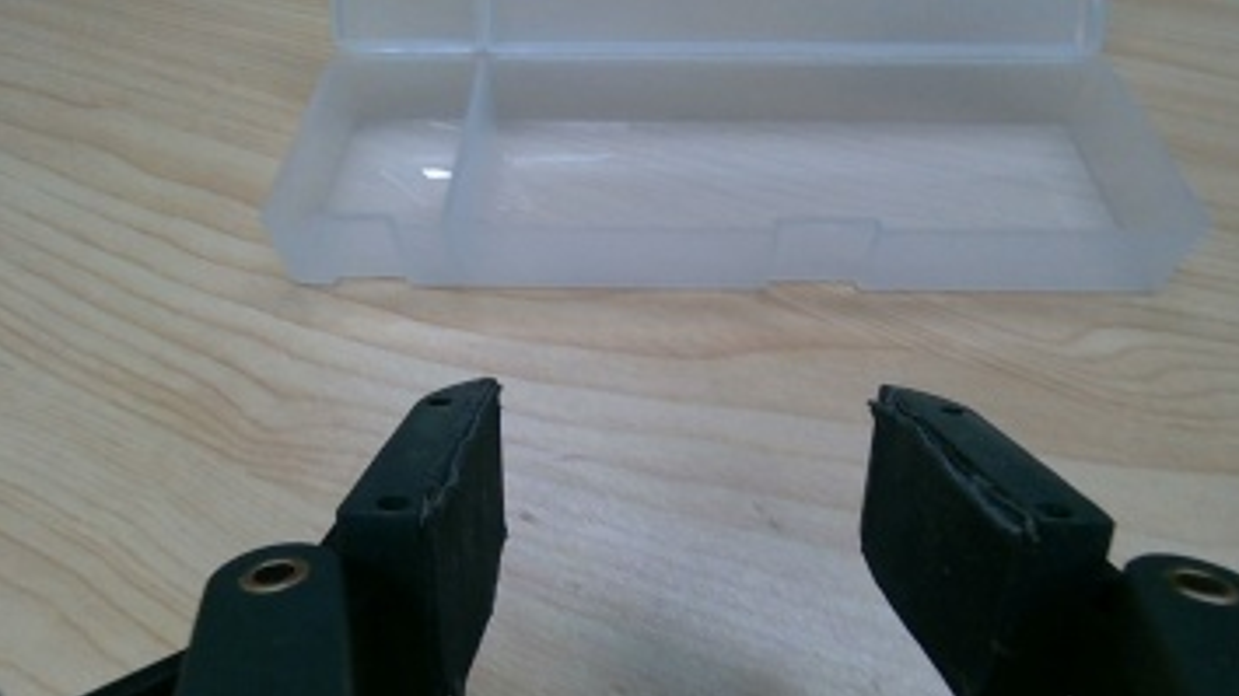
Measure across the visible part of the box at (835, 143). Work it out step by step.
Actual size ≈ 21.5 cm
Edge pixels: (295, 143), (1160, 143)
Size in pixels = 1160 - 295 = 865 px
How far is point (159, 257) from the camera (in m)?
0.192
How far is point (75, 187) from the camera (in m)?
0.208
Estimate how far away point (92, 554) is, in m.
0.145
